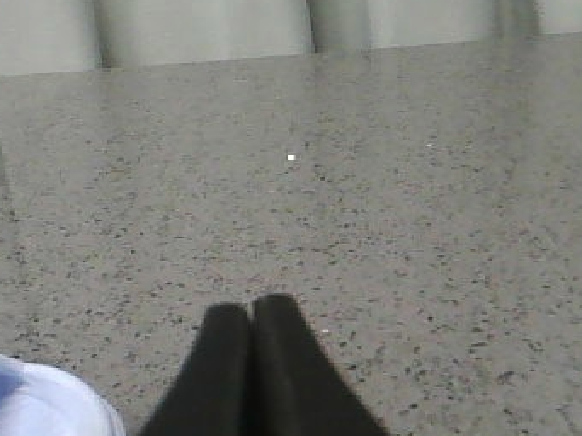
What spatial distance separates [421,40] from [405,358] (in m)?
0.385

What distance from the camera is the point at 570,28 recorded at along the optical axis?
60.6 cm

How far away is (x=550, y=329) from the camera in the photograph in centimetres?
28.9

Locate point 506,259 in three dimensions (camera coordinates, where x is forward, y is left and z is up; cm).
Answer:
(33.0, -8.3, -1.6)

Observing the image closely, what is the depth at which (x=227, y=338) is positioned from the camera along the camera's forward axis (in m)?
0.102

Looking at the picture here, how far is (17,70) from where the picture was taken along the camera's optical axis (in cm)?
64.2

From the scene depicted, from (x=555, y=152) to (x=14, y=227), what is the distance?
0.873 feet

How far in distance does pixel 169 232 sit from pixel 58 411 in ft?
0.479

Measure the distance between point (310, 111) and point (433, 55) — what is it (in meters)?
0.132

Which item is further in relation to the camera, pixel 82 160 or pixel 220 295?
pixel 82 160

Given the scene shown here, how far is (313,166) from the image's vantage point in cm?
42.9

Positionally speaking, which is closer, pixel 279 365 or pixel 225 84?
pixel 279 365

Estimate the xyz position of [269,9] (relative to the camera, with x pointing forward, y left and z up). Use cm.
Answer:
(61.1, 1.6, 15.6)

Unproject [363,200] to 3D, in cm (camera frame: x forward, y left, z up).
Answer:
(38.7, -3.3, 0.8)

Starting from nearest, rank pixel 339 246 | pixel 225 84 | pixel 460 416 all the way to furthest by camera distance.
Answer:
pixel 460 416, pixel 339 246, pixel 225 84

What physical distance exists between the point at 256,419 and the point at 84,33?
1.920ft

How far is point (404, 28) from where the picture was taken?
2.011 ft

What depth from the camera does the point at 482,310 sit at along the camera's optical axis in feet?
0.989

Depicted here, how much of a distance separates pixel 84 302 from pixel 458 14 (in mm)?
391

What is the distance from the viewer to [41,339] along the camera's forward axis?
0.308m

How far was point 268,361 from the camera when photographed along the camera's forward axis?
0.316ft

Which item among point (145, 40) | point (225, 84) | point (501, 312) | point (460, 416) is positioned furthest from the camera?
point (145, 40)

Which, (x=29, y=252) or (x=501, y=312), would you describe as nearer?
(x=501, y=312)
